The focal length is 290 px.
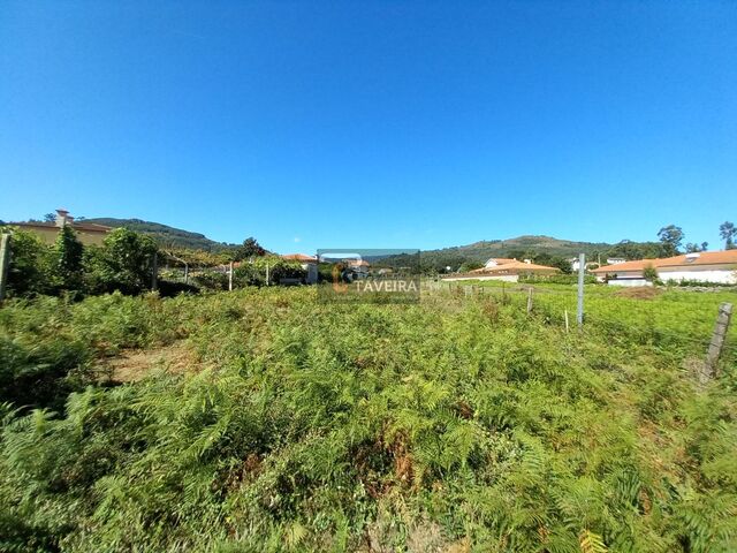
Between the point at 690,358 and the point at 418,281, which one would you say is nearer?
the point at 690,358

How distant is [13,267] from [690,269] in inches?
2615

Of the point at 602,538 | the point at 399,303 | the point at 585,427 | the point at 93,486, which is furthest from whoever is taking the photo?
the point at 399,303

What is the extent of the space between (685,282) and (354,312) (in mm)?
47245

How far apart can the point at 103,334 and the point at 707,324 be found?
49.4 feet

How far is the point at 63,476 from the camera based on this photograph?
2316 millimetres

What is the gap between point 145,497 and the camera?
214 cm

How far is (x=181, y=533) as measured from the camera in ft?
6.80

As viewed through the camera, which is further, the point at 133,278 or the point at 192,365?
the point at 133,278

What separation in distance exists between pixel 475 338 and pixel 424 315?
347 cm

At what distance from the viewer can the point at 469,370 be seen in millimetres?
4188

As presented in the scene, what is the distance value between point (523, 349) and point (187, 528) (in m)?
4.69

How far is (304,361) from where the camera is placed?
14.2 feet

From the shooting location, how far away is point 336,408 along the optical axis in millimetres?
3209

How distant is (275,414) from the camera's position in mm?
3080

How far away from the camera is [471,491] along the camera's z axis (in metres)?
2.37

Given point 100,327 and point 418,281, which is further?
point 418,281

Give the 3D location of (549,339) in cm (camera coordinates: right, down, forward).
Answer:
(403, 139, 652)

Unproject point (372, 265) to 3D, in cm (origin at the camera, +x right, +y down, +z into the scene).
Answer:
(47, -127, 3406)

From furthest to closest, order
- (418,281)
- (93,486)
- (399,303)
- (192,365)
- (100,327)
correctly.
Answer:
(418,281) > (399,303) > (100,327) > (192,365) > (93,486)

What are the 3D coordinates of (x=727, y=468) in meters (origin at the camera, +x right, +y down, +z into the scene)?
(2.72, 1.46, 2.23)

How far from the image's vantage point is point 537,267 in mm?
62094

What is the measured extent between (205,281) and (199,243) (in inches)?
2251
